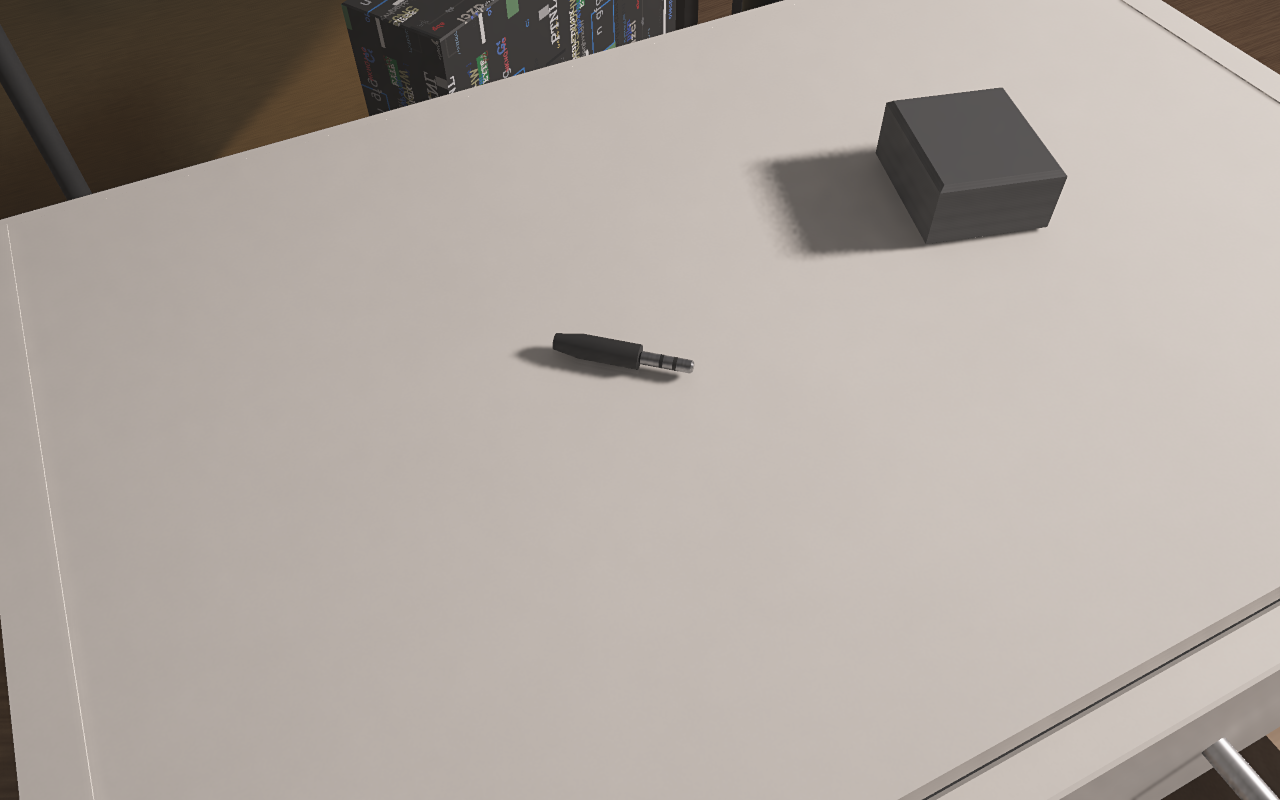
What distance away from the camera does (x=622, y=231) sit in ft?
0.956

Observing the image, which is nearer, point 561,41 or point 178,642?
point 178,642

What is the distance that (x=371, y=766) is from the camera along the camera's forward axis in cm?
19.4

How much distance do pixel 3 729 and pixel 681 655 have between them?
50.2 cm

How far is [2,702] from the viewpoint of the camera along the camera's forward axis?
553mm

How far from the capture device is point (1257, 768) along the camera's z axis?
1.389 feet

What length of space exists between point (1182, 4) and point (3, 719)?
9.621 ft

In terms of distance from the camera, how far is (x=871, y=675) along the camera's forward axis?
205 mm

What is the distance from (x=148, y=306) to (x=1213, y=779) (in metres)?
0.471

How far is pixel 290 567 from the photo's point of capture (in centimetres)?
22.2

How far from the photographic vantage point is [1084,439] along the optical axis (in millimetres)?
243

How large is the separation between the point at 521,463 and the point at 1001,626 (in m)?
0.113

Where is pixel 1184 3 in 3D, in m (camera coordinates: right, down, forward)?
(1.400, -1.020, 2.590)

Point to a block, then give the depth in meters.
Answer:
(968, 165), 0.276 meters

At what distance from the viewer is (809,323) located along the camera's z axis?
268 mm

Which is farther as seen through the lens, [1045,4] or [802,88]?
[1045,4]

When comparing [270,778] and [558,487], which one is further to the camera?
[558,487]

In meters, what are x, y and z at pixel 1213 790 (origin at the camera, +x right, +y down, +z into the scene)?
(0.258, 0.176, 0.454)
